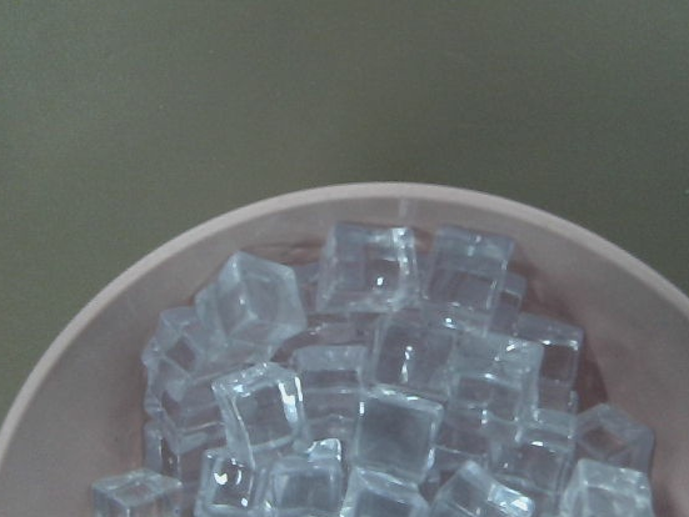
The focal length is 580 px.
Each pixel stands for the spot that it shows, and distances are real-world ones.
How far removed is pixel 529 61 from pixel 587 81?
0.024 m

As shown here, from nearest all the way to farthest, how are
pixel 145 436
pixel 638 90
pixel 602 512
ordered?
1. pixel 602 512
2. pixel 145 436
3. pixel 638 90

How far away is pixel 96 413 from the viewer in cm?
16.7

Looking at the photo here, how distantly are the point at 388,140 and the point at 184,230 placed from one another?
9.2cm

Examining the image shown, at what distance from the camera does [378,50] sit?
0.238m

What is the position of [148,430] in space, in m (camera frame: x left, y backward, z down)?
(0.063, -0.187, 0.055)

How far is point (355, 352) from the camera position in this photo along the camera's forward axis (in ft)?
0.582

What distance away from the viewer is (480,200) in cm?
13.2

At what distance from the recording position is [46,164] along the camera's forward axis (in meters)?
0.249

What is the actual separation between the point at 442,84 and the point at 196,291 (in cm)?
13.2

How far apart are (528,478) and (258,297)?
0.093 metres

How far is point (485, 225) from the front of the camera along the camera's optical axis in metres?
0.143

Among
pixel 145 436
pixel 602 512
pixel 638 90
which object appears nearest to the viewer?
pixel 602 512

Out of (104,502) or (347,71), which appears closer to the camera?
(104,502)

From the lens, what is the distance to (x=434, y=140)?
23.3cm

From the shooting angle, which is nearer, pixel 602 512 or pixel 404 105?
pixel 602 512

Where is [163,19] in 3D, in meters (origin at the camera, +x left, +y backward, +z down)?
(0.076, -0.247, -0.101)

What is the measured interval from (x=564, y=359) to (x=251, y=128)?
5.91 inches

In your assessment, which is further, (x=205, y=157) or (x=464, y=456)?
(x=205, y=157)

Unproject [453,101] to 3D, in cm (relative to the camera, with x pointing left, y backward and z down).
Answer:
(-4.3, -23.3, -6.3)

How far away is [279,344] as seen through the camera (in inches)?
6.53

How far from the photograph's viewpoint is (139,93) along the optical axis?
24.7 cm

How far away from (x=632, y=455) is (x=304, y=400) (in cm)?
10.0
